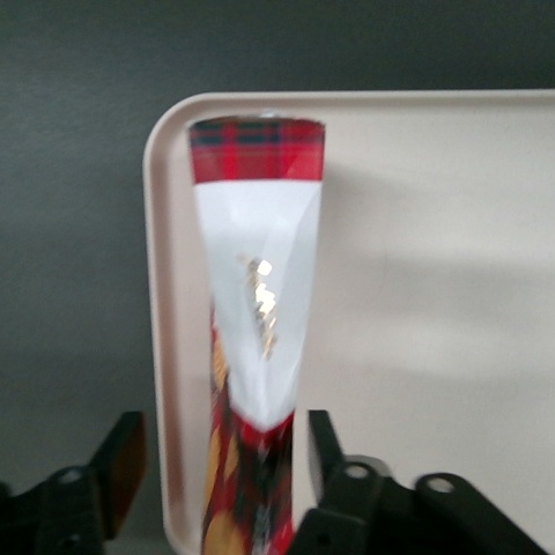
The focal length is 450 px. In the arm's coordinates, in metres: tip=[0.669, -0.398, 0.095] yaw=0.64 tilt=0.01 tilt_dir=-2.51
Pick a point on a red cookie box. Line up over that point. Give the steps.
Red cookie box: pixel (257, 301)
Going straight down, the gripper lands at: (221, 427)
Error right in the image ≈ 0.014 m
Error up in the image ≈ 0.051 m
Image right, in the arm's axes = (cos(yaw), sin(yaw)) = (cos(0.64), sin(0.64)) = (0.802, 0.597)
Image up, in the arm's axes = (-sin(yaw), cos(yaw)) = (-0.597, 0.802)
Move = error right × image right + error up × image up = 0.014 × (0.802, 0.597) + 0.051 × (-0.597, 0.802) = (-0.019, 0.049) m
Target = tip + move = (0.669, -0.398) + (-0.019, 0.049) = (0.650, -0.349) m
Distance to move = √((-0.019)² + 0.049²) = 0.053 m
Lined up already (within 0.02 m)? 0.053 ≥ 0.02, so no
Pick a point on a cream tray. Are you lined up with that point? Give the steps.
Cream tray: pixel (459, 290)
Going straight down, the gripper lands at: (221, 427)
Error right in the image ≈ 0.122 m
Error up in the image ≈ 0.034 m
Image right, in the arm's axes = (cos(yaw), sin(yaw)) = (cos(0.64), sin(0.64)) = (0.802, 0.597)
Image up, in the arm's axes = (-sin(yaw), cos(yaw)) = (-0.597, 0.802)
Move = error right × image right + error up × image up = 0.122 × (0.802, 0.597) + 0.034 × (-0.597, 0.802) = (0.078, 0.100) m
Target = tip + move = (0.669, -0.398) + (0.078, 0.100) = (0.747, -0.298) m
Distance to move = √(0.078² + 0.100²) = 0.127 m
Lined up (within 0.02 m)? 0.127 ≥ 0.02, so no
